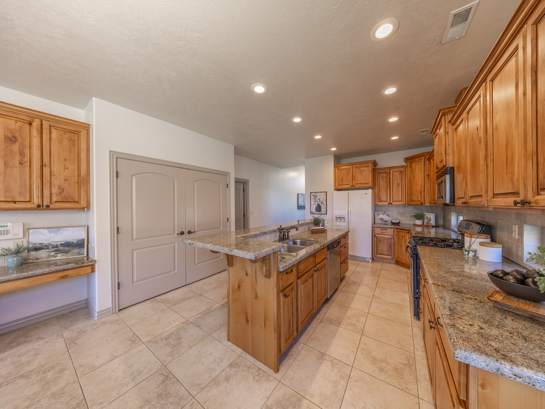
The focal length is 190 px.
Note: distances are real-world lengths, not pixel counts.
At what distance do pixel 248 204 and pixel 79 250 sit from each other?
3.33m

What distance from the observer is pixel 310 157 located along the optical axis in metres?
5.11

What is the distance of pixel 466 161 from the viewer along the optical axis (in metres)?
1.65

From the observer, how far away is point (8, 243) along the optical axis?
2.23 m

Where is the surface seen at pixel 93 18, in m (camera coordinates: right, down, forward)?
(-1.28, -1.34, 1.40)

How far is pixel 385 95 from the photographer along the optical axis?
2.26m

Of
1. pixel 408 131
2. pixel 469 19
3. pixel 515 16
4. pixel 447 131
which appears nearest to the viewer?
pixel 515 16

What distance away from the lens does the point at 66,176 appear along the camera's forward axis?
2352mm

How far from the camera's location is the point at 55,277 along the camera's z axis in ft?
7.06

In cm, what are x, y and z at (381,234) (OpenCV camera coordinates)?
(253, 70, 433)

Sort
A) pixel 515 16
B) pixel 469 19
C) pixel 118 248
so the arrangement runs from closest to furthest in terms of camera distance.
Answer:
pixel 515 16 → pixel 469 19 → pixel 118 248

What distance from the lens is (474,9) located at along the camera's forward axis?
1250 millimetres

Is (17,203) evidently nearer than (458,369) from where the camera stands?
No

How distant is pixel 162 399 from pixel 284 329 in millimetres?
1020

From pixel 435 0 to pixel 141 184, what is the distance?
349cm

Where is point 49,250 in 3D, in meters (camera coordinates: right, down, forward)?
(-2.70, 0.57, 2.39)

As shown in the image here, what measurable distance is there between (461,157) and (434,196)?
1.39m

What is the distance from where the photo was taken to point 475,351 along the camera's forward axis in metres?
0.66

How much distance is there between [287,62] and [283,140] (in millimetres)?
2084

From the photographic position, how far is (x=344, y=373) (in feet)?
5.24

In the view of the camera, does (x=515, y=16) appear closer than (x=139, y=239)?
Yes

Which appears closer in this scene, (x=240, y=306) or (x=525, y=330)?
(x=525, y=330)

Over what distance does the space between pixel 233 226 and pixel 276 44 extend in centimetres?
321
